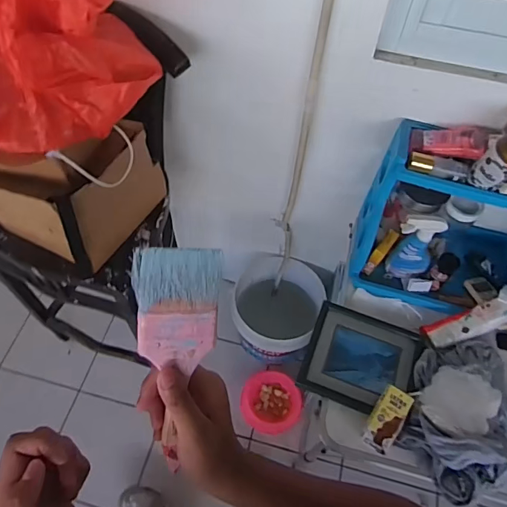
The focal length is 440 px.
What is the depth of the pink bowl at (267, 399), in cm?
148.1
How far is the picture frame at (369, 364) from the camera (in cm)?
93.3
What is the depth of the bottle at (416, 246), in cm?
97.0
